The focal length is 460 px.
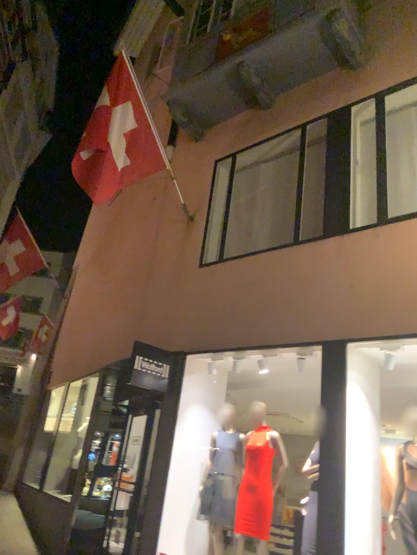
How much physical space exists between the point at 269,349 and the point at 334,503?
4.84 feet

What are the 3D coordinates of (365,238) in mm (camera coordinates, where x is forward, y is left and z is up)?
(4348, -1478, 313)

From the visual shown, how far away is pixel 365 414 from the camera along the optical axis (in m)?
4.04

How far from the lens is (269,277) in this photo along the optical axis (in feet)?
15.9

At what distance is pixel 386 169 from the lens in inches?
176

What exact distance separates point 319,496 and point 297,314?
5.23 ft

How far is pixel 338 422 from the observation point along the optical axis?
3.86m

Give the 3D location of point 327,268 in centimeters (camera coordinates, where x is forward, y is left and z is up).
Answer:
(445, -116, 3)

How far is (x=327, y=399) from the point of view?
13.0 ft

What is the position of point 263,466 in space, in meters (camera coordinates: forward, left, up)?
(4.35, -0.52, -1.83)

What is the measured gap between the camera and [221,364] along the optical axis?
16.3ft

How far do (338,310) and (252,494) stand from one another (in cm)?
191

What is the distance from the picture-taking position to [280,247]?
499 centimetres

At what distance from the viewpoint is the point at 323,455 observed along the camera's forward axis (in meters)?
3.77

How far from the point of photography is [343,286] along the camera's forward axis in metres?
4.27
